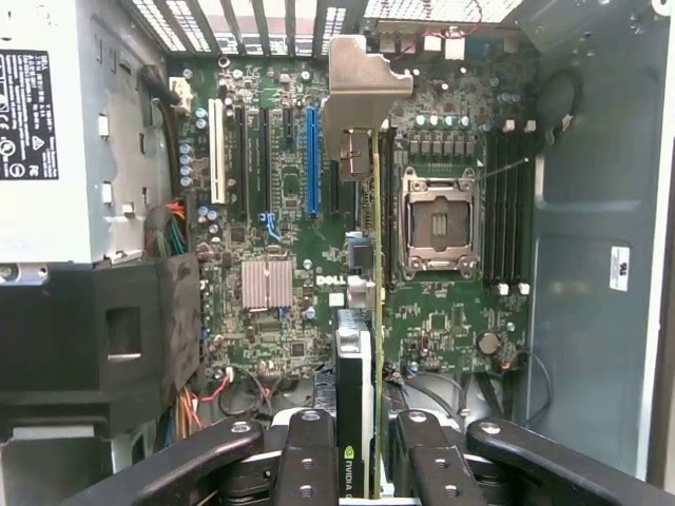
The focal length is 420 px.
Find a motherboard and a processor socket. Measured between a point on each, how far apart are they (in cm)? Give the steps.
Motherboard: at (272, 213), depth ≈ 36.7 cm
Processor socket: at (439, 234), depth ≈ 38.2 cm
Gap across the image ≈ 15.2 cm
Depth gap = 38.2 - 36.7 = 1.5 cm
Total distance = √(gap across the image² + depth gap²) = √(15.2² + 1.5²) = 15.3 cm
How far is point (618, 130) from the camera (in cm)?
28.4
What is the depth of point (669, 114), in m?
0.238
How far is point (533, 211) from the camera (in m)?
0.388
